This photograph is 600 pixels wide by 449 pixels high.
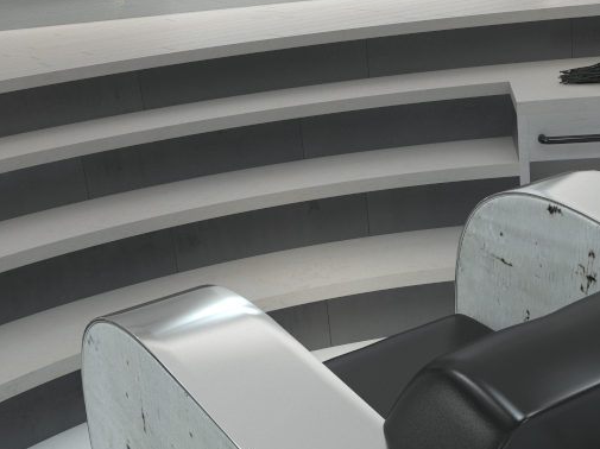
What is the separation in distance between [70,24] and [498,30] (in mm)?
2333

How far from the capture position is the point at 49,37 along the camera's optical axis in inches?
178

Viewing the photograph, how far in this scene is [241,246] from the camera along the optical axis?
2985 mm

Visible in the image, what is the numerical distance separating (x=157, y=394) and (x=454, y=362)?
0.39 meters

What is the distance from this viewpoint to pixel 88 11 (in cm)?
579

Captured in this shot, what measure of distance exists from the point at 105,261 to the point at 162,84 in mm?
881

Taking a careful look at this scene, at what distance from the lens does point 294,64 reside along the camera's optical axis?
359 centimetres

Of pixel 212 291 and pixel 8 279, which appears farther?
pixel 8 279

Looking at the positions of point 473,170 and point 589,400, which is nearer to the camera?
point 589,400

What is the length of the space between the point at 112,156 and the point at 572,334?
92.6 inches

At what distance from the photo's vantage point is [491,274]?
168 cm

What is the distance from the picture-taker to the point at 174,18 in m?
4.75

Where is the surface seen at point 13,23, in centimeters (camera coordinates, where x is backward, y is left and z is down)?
(-556, 150, -105)

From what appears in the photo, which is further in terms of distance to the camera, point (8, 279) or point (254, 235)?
point (254, 235)

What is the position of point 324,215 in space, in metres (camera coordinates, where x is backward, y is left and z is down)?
(-3.02, -0.07, -0.03)

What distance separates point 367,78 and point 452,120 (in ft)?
1.38

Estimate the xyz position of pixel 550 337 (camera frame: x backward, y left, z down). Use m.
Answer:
(-0.94, -0.23, 0.10)

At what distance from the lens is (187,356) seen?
115cm

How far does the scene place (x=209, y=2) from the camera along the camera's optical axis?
5392 millimetres

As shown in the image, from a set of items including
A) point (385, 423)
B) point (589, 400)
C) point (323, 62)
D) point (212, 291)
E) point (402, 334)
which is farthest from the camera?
point (323, 62)

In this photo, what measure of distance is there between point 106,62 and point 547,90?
140cm

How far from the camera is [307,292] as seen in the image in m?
2.70

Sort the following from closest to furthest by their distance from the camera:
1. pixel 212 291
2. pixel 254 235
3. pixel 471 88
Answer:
1. pixel 212 291
2. pixel 254 235
3. pixel 471 88
